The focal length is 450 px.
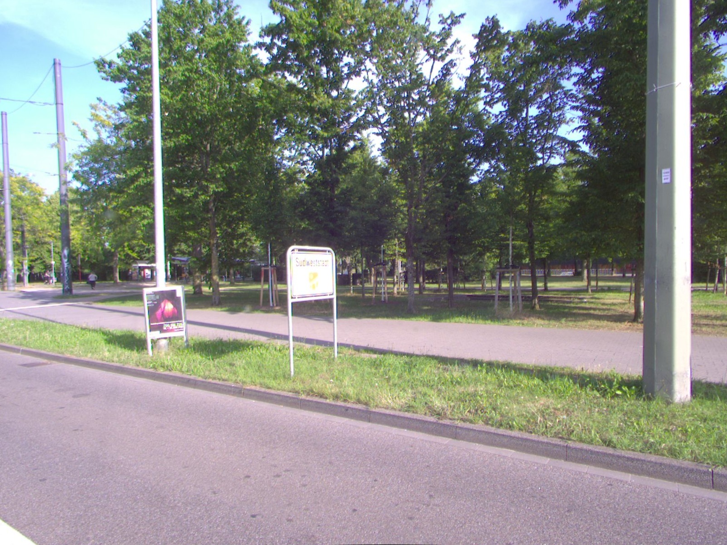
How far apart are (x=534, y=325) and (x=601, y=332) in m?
1.53

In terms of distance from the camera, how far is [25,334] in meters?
11.4

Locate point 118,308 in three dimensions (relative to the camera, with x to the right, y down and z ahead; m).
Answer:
(-9.28, 1.32, 17.40)

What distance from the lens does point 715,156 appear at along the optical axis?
25.6 ft

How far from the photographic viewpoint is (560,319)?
35.8 feet

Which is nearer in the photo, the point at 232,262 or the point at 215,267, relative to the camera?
the point at 215,267

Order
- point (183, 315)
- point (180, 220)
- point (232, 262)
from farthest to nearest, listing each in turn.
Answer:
point (232, 262) → point (180, 220) → point (183, 315)

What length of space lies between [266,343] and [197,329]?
3.75 m

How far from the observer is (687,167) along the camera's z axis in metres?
4.39

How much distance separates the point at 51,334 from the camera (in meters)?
11.1

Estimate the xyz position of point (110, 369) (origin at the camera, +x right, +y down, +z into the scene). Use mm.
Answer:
(-4303, 1598, 7806)

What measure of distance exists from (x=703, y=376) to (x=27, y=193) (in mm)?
52713

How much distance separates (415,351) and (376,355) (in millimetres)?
699

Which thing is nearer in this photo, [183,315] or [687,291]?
[687,291]

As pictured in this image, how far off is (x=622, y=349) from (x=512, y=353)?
72.6 inches

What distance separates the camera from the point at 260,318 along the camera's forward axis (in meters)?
12.7

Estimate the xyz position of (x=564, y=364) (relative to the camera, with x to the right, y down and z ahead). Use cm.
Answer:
(288, 126, 625)

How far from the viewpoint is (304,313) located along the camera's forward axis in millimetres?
14218

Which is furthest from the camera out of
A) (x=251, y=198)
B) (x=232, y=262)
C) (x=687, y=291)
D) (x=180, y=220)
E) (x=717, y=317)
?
(x=232, y=262)

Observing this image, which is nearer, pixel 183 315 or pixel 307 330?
pixel 183 315

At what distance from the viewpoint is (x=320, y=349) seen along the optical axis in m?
7.97

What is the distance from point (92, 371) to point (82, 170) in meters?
18.4

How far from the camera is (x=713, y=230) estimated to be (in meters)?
8.43
